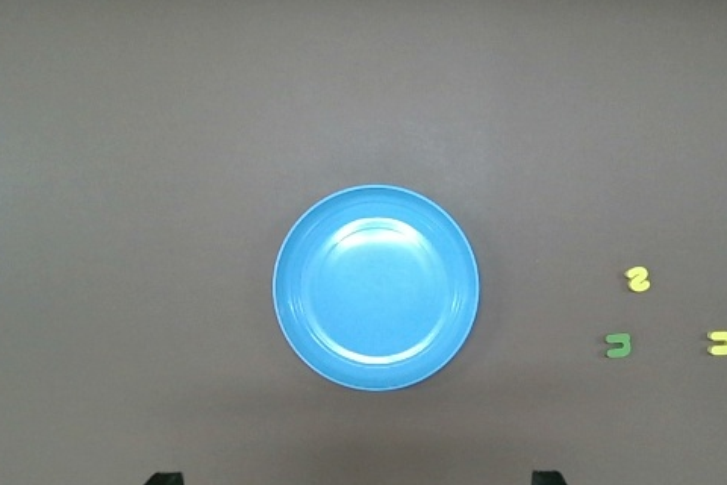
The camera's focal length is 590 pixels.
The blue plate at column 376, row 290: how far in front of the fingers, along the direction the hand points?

Something like 41.8 centimetres.

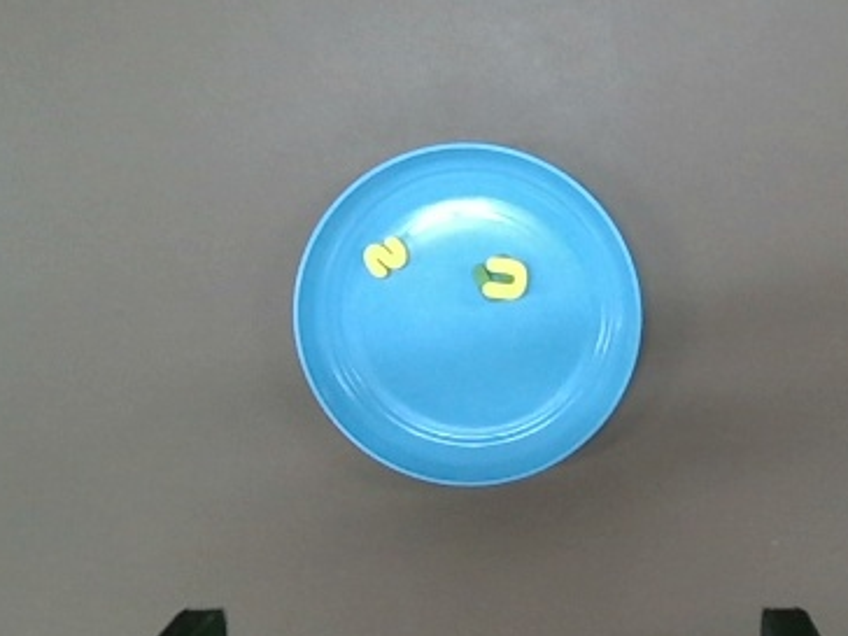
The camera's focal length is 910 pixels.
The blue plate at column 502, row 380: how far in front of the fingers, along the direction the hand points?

Something like 37.2 centimetres.

